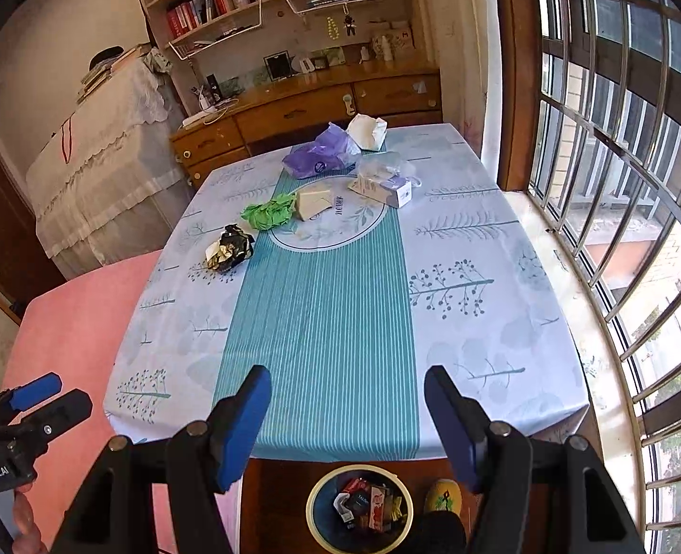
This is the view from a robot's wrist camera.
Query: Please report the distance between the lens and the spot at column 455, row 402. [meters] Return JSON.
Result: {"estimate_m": 0.083}
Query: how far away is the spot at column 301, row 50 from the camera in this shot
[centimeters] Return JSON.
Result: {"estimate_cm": 114.9}
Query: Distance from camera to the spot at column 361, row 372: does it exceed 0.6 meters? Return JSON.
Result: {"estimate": false}
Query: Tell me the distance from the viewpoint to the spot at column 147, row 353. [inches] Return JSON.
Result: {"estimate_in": 14.3}
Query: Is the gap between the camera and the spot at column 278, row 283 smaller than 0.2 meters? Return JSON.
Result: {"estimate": false}
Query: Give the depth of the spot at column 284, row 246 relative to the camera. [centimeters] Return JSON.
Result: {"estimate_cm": 43.7}
